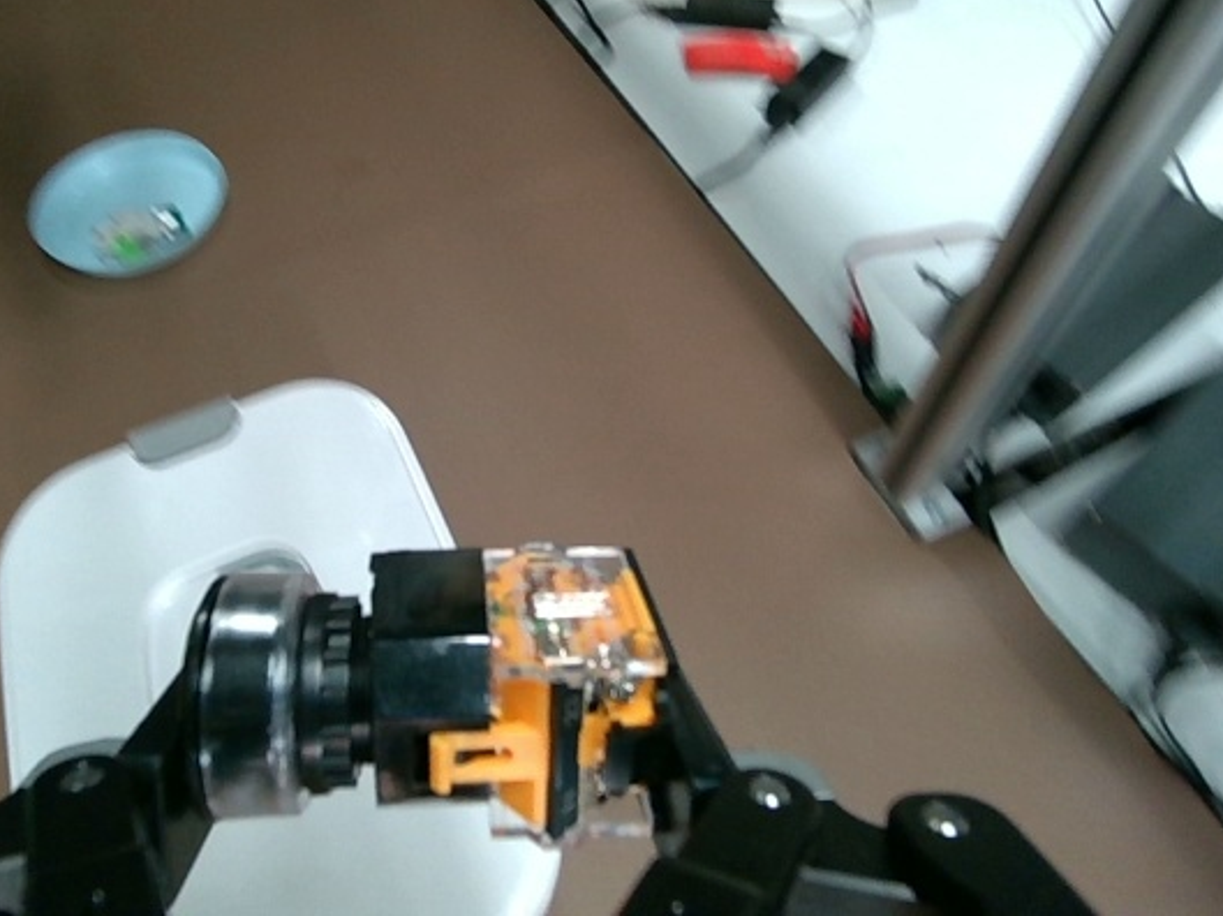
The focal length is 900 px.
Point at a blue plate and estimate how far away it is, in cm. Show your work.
Location: (132, 200)
Opposite edges: (43, 247), (215, 161)
Apparent size = sqrt((215 - 43)**2 + (247 - 161)**2) = 192 px
Real size ~ 18.1 cm
Depth = focal length * real size / apparent size = 900 * 18.1 / 192 = 84.8 cm
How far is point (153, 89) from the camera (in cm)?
100.6
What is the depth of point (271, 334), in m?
0.782
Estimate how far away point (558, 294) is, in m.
0.790
